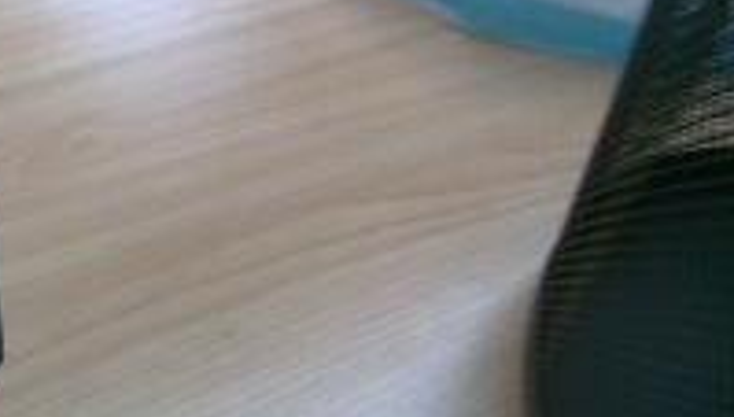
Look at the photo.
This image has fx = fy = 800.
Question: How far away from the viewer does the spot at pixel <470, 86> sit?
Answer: Roughly 0.320 m

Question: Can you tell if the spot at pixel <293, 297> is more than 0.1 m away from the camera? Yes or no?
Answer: Yes

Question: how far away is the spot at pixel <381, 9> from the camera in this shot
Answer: Roughly 0.344 m

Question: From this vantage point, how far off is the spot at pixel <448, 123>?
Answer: Roughly 0.307 m

